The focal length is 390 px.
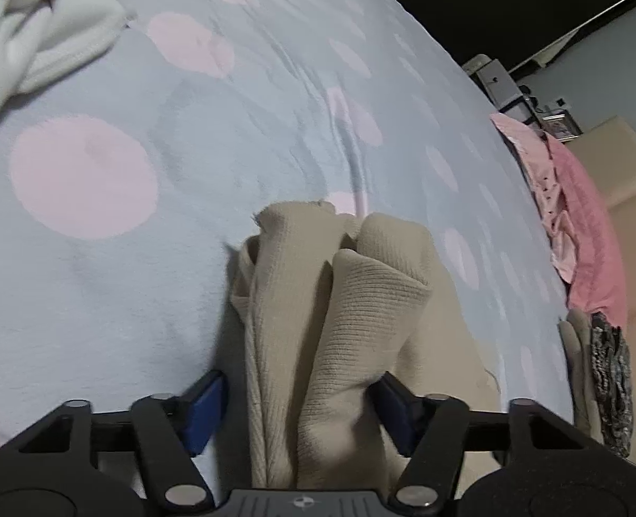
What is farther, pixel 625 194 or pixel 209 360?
pixel 625 194

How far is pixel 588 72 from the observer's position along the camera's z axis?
1450 millimetres

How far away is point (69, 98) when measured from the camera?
0.482 feet

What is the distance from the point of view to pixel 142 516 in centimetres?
4.9

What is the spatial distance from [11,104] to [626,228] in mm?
1544

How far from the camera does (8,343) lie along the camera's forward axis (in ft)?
0.31

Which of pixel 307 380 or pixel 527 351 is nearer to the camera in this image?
pixel 307 380

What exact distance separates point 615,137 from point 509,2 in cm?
82.1

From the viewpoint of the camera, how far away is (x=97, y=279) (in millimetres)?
127

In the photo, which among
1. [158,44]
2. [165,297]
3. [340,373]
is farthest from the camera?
[158,44]

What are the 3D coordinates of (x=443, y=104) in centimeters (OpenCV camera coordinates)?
(23.3, -28.7, 66.6)

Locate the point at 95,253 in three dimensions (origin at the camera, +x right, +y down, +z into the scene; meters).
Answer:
(-0.082, -0.003, 0.130)

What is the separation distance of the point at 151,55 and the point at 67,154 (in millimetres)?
99

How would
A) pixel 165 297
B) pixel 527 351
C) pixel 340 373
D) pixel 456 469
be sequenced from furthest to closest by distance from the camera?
1. pixel 527 351
2. pixel 165 297
3. pixel 340 373
4. pixel 456 469

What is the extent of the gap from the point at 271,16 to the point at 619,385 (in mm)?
712

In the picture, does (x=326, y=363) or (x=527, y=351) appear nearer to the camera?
(x=326, y=363)

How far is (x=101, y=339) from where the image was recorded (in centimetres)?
11.9

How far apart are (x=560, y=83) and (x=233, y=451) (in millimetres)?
2139

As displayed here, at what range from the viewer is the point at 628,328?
3.140 feet

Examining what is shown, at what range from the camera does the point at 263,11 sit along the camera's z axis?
0.33 meters

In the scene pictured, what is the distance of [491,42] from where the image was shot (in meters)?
1.62

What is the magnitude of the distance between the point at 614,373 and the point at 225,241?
0.62 m

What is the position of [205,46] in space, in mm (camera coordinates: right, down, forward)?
(-76, -150, 240)
